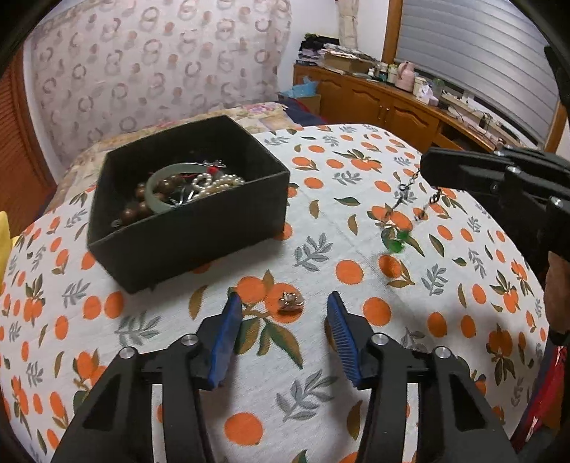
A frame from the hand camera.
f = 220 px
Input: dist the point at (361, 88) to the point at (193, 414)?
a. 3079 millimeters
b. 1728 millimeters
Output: b
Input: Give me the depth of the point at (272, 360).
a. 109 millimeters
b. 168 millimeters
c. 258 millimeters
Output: a
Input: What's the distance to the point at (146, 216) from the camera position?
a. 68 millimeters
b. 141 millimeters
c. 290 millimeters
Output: b
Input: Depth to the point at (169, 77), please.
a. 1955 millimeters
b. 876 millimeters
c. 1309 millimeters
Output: c
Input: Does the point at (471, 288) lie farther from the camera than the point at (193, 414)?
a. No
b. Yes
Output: b
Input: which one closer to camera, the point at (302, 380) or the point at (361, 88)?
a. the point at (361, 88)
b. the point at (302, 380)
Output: b
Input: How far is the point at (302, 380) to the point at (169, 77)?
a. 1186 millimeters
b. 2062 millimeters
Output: b
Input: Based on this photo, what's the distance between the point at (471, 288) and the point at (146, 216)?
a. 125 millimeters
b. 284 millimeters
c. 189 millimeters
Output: b
